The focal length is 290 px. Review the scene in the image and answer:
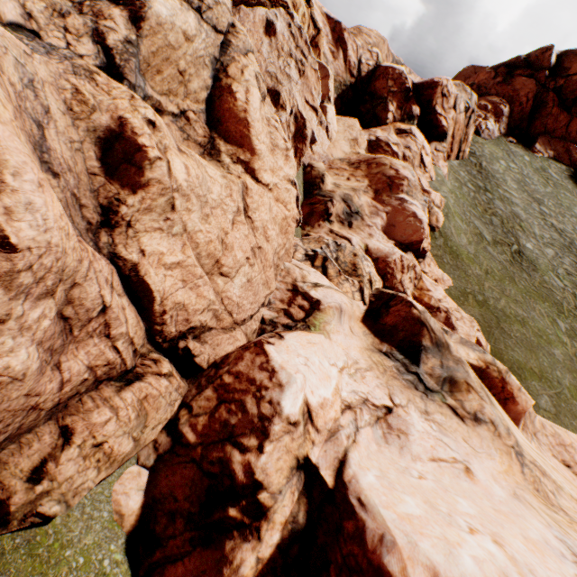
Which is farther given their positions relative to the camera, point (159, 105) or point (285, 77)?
point (285, 77)

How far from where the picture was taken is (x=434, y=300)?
48.4 feet

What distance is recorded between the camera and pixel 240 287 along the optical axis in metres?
7.83

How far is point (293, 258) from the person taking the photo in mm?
10859

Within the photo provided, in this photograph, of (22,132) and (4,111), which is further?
(22,132)

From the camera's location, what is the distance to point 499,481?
650 centimetres

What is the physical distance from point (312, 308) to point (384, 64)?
2577 centimetres

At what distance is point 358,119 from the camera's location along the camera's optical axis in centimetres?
2436

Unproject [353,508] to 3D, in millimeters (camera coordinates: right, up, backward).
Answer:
(1041, -3510, -4594)

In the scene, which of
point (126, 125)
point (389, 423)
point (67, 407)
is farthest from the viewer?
point (389, 423)

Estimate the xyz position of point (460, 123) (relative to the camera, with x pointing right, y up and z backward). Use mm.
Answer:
(15246, 14605, -25609)

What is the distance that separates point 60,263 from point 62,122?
2.45 meters

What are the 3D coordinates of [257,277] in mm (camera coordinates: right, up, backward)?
(-902, 327, -8367)

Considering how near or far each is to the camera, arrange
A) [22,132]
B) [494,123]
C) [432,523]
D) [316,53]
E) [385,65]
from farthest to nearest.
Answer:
[494,123], [385,65], [316,53], [432,523], [22,132]

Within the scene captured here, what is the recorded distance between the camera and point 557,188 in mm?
32344

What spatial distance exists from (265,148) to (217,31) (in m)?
2.81

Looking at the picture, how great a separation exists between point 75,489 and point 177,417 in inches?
72.4

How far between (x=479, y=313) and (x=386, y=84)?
1903cm

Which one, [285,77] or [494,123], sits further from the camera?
[494,123]

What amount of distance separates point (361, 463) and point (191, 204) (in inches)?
253

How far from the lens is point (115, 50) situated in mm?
5375

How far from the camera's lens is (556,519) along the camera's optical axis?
6.21 metres

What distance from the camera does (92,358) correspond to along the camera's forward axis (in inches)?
194
